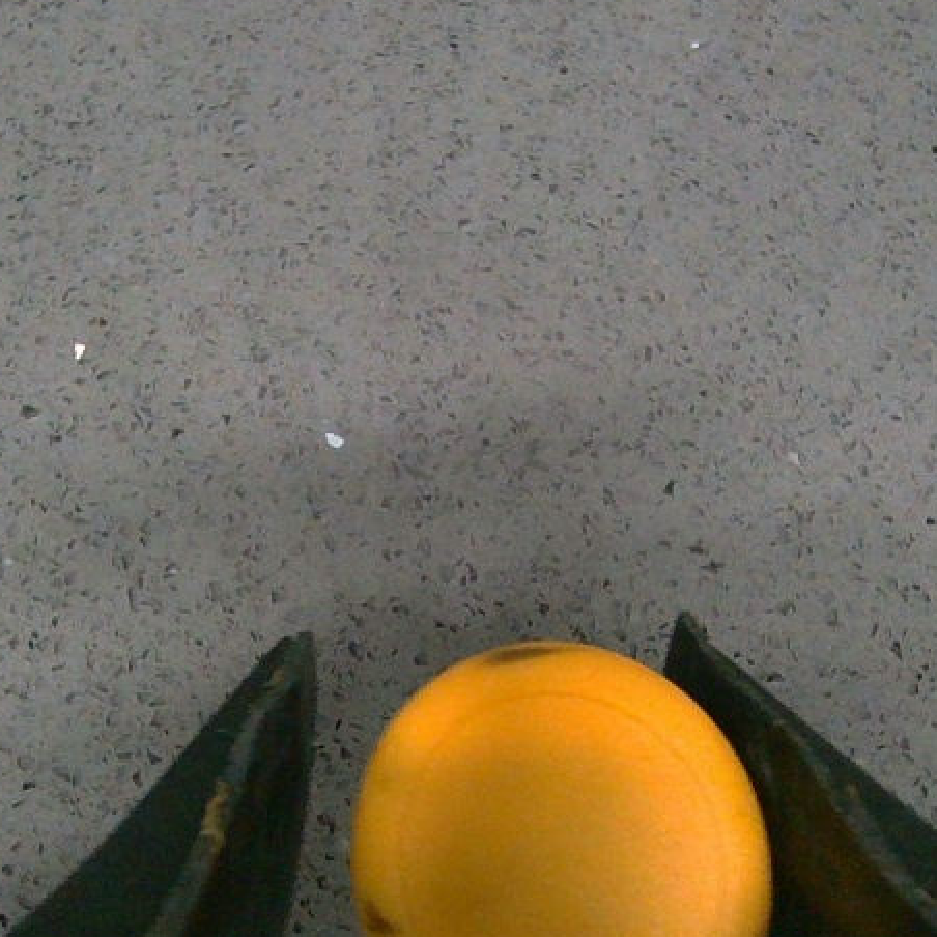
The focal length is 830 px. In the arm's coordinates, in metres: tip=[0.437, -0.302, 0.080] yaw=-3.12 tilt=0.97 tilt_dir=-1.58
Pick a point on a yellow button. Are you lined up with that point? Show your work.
Yellow button: pixel (564, 809)
Where the gripper would land if it went straight down: (471, 652)
Gap right in the image ≈ 0.005 m
Gap up in the image ≈ -0.019 m
Image right, in the arm's axes = (cos(yaw), sin(yaw)) = (cos(-3.12), sin(-3.12)) = (-1.000, -0.022)
Image up, in the arm's axes = (-sin(yaw), cos(yaw)) = (0.022, -1.000)
Move = gap right × image right + gap up × image up = 0.005 × (-1.000, -0.022) + (-0.019) × (0.022, -1.000) = (-0.005, 0.019) m
New position = tip + move = (0.437, -0.302) + (-0.005, 0.019) = (0.432, -0.283) m
Distance to move = √((-0.005)² + 0.019²) = 0.01965 m
Lined up (within 0.02 m)? 0.01965 < 0.02, so yes
